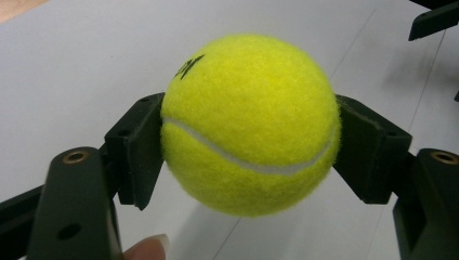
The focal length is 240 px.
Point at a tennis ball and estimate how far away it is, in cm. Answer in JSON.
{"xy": [250, 129], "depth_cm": 7.3}
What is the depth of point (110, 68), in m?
0.226
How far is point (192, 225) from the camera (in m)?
0.169
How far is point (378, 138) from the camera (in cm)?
7.9
